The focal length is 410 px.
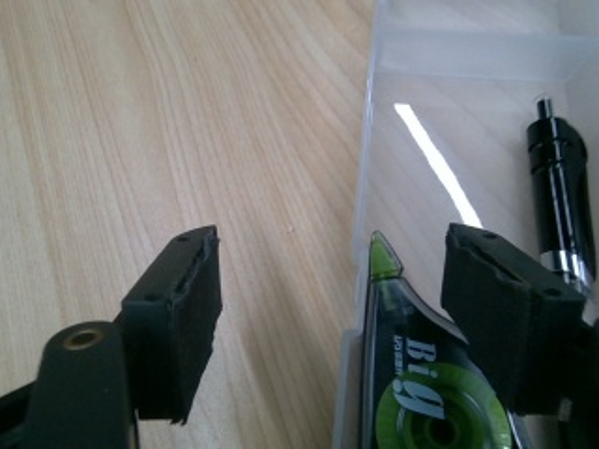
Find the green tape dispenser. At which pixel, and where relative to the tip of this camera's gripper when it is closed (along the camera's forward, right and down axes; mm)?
(412, 393), offset (-15, 19, 34)

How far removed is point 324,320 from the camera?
0.396ft

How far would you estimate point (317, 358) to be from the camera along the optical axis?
0.385 ft

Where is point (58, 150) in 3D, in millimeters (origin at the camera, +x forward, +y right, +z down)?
(148, -88, -27)

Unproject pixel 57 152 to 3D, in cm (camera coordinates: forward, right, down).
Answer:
(14.8, -8.9, -2.6)

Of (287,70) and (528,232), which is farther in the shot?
(287,70)

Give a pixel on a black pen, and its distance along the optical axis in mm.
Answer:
(560, 191), 117 mm

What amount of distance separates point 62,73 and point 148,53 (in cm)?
3.5

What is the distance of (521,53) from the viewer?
147mm

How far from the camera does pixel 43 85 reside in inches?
6.29

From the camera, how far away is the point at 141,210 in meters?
0.137

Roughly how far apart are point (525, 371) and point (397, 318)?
0.039 metres

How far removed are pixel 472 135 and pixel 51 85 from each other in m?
0.160

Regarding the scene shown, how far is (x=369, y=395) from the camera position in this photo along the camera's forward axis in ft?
0.328

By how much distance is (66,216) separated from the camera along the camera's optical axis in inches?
5.46

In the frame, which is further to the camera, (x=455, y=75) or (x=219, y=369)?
(x=455, y=75)

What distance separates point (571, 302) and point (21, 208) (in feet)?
0.528

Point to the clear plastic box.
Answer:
[482, 57]

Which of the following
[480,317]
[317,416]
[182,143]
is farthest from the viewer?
[182,143]

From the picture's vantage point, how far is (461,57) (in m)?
0.149
